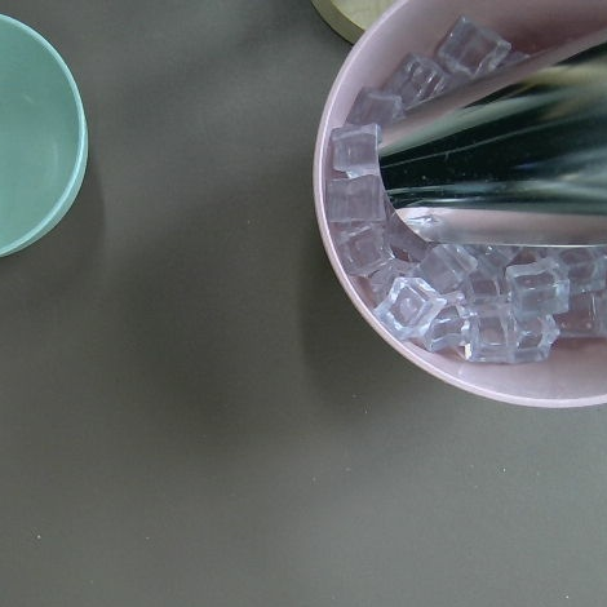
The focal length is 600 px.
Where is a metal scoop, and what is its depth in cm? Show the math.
Location: (524, 155)
Edge pixels: (510, 67), (510, 243)
Size in pixels = 243 − 67 = 176 px
True size ≈ 7.9 cm
Depth = focal length × true size / size in pixels = 600 × 7.9 / 176 = 26.9 cm
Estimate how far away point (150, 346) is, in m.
0.358
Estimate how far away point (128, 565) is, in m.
0.353
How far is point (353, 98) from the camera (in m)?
0.291
